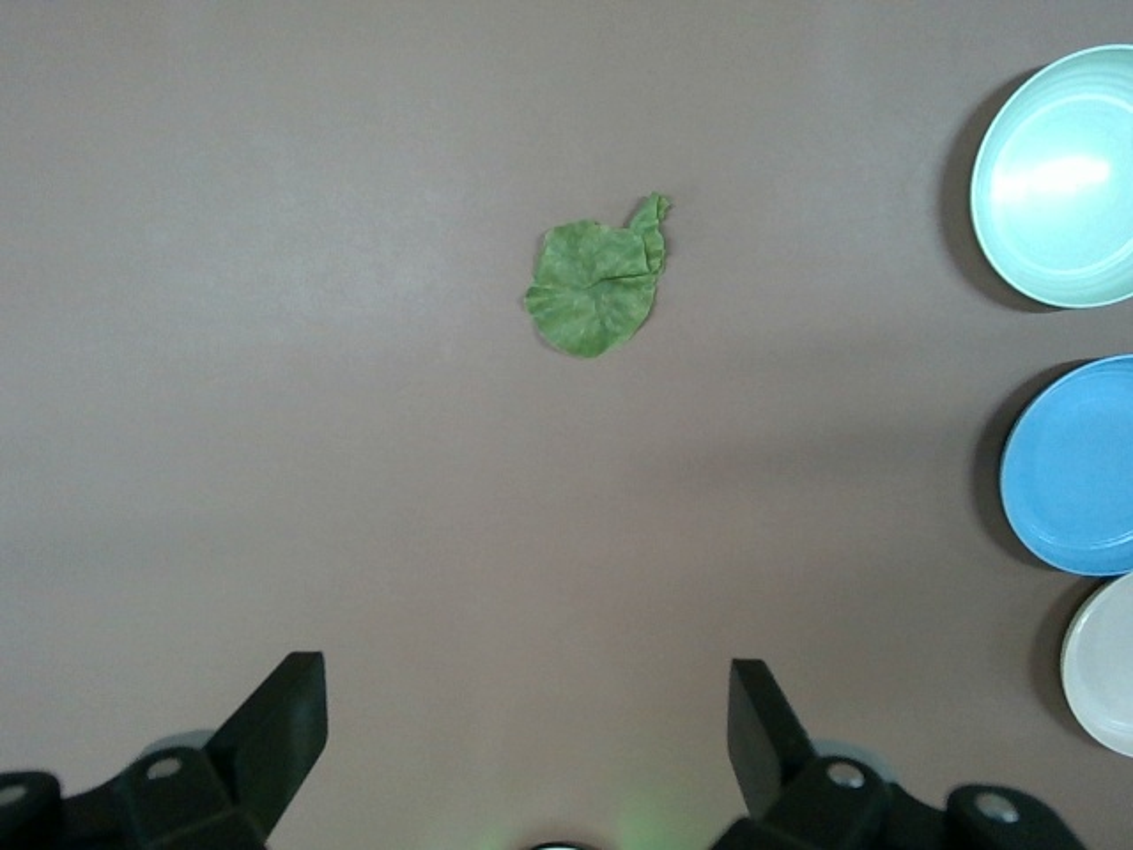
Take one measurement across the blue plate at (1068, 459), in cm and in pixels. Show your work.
Real size ≈ 17.5 cm
Opposite edges: (1066, 376), (1066, 569)
Apparent size = 569 - 376 = 193 px
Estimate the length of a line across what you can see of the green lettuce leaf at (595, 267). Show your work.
Real size ≈ 9.9 cm
Opposite edges: (542, 250), (655, 287)
Apparent size = √((655 - 542)² + (287 - 250)²) = 119 px
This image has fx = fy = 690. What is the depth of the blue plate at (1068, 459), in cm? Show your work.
Distance from the camera = focal length × real size / apparent size = 690 × 17.5 / 193 = 62.6 cm
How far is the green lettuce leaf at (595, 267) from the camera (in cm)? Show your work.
Distance from the camera = focal length × real size / apparent size = 690 × 9.9 / 119 = 57.4 cm
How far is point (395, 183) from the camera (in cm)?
56.9
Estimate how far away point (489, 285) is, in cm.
58.5
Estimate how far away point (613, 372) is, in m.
0.599
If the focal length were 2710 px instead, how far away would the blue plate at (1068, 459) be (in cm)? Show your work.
Distance from the camera = focal length × real size / apparent size = 2710 × 17.5 / 193 = 245.7 cm
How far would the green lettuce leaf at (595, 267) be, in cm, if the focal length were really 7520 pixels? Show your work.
Distance from the camera = focal length × real size / apparent size = 7520 × 9.9 / 119 = 625.6 cm
